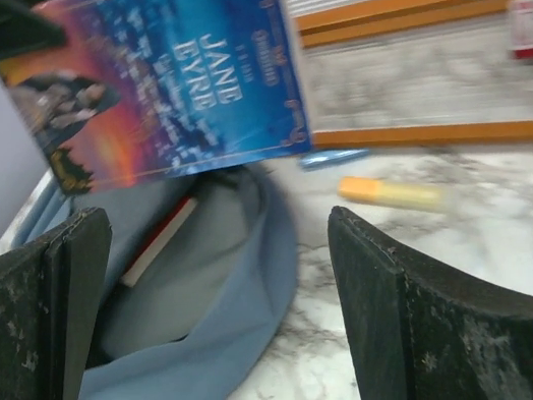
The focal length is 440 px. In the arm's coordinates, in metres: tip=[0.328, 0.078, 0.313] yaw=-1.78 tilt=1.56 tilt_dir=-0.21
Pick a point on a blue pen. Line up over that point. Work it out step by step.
Blue pen: pixel (330, 157)
Spot straight below the gripper: (421, 388)
Error right in the picture ≈ -0.034 m
Error up in the picture ≈ 0.242 m
Picture right, in the arm's axes = (cos(yaw), sin(yaw)) = (cos(-1.78), sin(-1.78)) = (-0.208, -0.978)
Picture up, in the arm's axes = (-sin(yaw), cos(yaw)) = (0.978, -0.208)
Move = error right × picture right + error up × picture up = -0.034 × (-0.208, -0.978) + 0.242 × (0.978, -0.208) = (0.244, -0.017) m
Target = tip + move = (0.328, 0.078) + (0.244, -0.017) = (0.572, 0.061) m
Length of the move = √(0.244² + (-0.017)²) = 0.245 m
Lined up before the move (within 0.02 m)? 0.245 ≥ 0.02, so no
